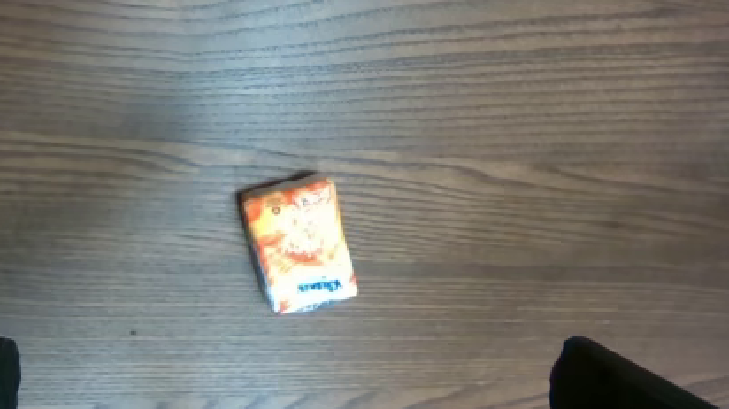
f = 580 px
### How wide is the snack bag @ x=291, y=209 from the gripper's point of view (millimeters)?
51 mm.

### how long the snack bag @ x=291, y=209 in real life
Measure in millimeters.
78 mm.

